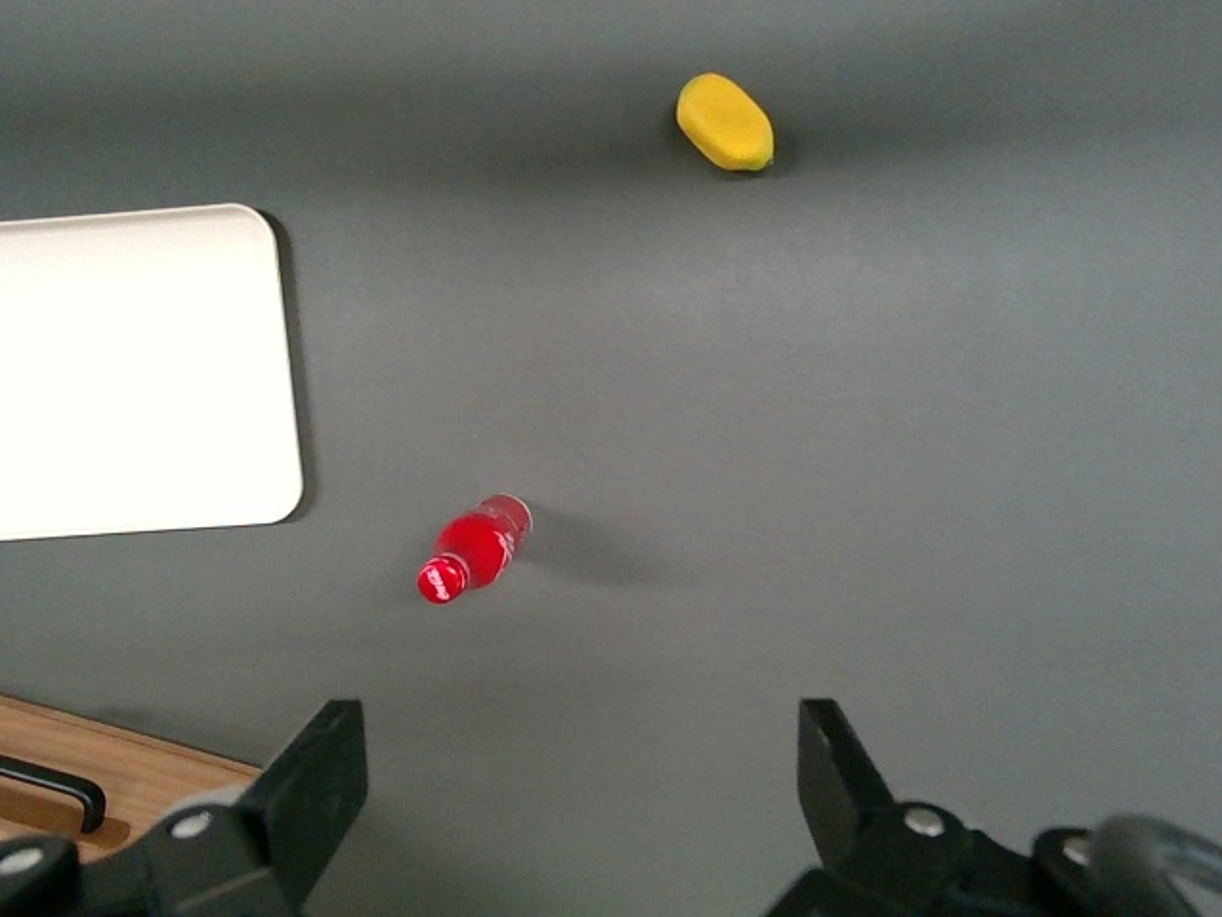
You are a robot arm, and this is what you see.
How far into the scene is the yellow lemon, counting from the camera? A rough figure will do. The camera is separated from the yellow lemon by 54 centimeters.
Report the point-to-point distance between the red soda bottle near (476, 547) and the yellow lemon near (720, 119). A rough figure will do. The vector from the red soda bottle near (476, 547) to the yellow lemon near (720, 119) has a length of 34 centimeters.
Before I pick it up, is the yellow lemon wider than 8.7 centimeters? no
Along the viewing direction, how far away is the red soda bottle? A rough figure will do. The red soda bottle lies at roughly 49 centimeters from the camera.
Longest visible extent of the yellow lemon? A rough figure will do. A ruler laid along the yellow lemon would read about 8 centimeters.
